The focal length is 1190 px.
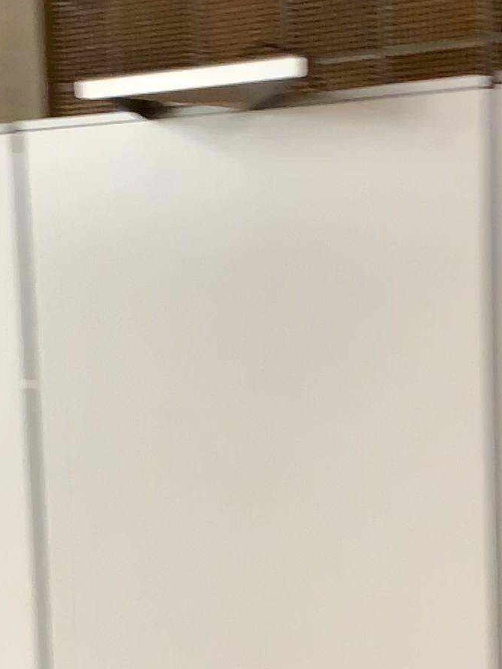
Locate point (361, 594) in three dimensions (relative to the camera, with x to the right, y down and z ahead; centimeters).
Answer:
(25, 59, 273)

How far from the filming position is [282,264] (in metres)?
2.73

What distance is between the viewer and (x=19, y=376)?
10.2ft

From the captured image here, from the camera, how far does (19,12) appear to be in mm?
3367

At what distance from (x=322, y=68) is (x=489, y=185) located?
1.99 feet

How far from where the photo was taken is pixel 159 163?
2870mm

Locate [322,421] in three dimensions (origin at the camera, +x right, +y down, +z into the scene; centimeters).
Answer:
(16, 20, 273)

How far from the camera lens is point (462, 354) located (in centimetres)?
257

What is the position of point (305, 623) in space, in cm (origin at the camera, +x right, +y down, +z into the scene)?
(13, 67, 280)

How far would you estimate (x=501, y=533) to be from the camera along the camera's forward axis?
257 cm

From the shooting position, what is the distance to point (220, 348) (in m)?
2.83

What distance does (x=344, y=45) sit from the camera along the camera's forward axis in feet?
9.67

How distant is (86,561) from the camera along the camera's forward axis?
307 centimetres
